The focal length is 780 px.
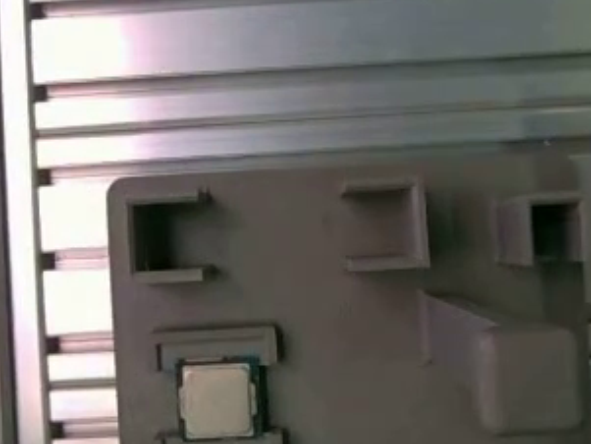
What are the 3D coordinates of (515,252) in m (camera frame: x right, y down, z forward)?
(0.093, 0.013, 0.332)

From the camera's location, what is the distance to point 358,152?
14.51 inches

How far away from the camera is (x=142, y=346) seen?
357 mm

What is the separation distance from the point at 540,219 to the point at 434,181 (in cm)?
5.0

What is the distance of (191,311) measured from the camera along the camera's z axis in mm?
360

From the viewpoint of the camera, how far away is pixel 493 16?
369 mm

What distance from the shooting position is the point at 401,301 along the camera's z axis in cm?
36.1

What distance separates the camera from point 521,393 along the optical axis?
221 millimetres

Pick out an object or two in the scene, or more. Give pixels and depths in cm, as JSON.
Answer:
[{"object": "cpu", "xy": [218, 401], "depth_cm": 34.6}]

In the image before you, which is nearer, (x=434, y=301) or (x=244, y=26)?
(x=434, y=301)

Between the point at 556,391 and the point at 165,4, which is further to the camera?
the point at 165,4

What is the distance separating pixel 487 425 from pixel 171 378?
17.4 cm

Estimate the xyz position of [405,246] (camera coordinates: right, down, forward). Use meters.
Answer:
(0.048, 0.010, 0.340)

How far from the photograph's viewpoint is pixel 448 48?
369mm

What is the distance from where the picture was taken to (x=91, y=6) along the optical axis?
1.209 feet

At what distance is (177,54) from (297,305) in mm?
132

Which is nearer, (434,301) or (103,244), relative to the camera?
(434,301)

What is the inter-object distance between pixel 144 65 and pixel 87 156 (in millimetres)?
51
